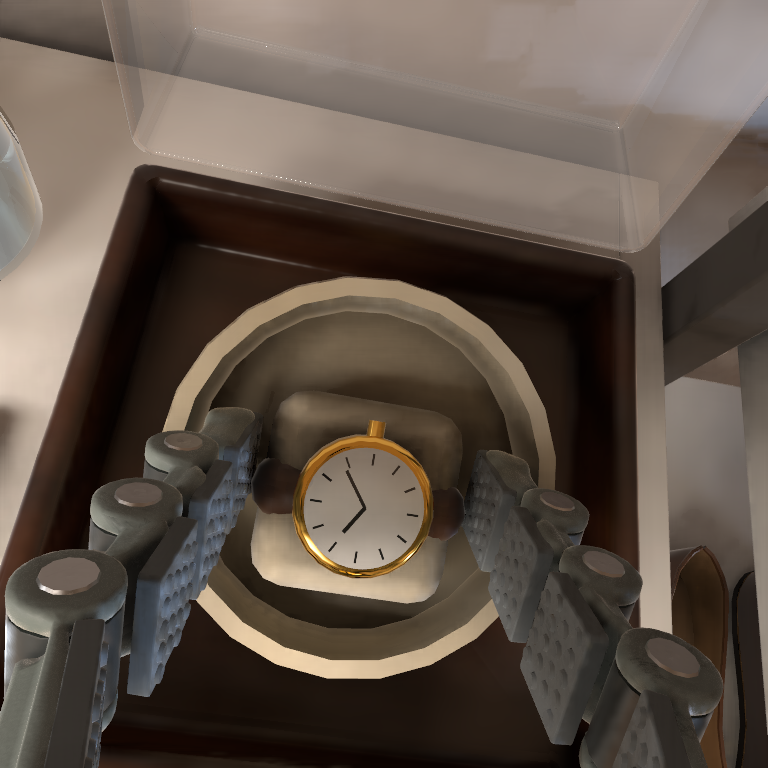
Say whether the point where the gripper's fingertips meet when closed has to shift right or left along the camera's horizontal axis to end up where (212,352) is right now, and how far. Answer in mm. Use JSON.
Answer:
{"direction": "left", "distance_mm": 38}

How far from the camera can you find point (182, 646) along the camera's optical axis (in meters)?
0.180

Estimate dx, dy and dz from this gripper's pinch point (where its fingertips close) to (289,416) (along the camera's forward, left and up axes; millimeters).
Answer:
(4, 18, 20)

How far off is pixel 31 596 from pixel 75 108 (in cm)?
27.3

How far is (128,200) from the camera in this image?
0.189 m

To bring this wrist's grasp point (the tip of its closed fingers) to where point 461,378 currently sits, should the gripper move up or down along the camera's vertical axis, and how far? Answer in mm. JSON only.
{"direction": "up", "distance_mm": 29}

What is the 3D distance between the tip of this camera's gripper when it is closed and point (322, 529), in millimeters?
13

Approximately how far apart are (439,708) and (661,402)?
0.170 metres

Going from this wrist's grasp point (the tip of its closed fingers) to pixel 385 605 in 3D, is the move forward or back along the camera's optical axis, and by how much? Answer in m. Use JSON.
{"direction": "forward", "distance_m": 0.030}

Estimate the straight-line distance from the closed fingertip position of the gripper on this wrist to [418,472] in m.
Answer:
0.015

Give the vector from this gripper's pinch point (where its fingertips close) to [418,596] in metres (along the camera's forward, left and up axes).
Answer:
(0.006, -0.013, -0.025)

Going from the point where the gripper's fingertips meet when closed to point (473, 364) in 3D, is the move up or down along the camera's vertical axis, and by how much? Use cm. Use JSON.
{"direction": "up", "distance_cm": 3.3}

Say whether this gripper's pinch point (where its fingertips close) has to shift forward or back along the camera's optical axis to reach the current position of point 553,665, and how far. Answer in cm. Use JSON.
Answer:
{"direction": "back", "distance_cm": 4.2}

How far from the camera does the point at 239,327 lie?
15.4cm

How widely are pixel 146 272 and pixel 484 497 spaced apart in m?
0.131

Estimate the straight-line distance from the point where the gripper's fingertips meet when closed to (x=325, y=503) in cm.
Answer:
1.1

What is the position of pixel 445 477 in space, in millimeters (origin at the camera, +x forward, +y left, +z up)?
(153, -15, -23)

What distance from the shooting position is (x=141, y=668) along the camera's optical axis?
0.093 meters

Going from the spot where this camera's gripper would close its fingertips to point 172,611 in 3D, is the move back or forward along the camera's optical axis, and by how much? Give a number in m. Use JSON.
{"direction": "back", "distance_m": 0.048}

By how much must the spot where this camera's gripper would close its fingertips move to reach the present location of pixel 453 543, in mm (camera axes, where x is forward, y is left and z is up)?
(33, -25, -19)
